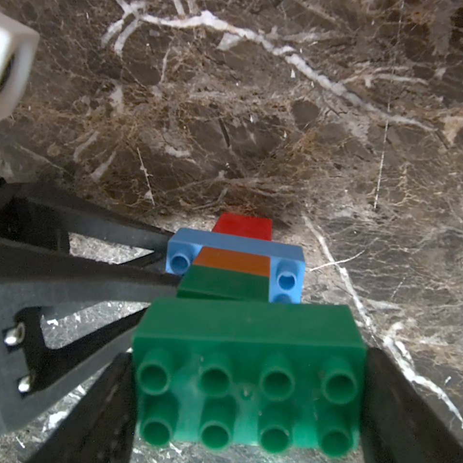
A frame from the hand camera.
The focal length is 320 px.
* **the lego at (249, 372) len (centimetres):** 6.1
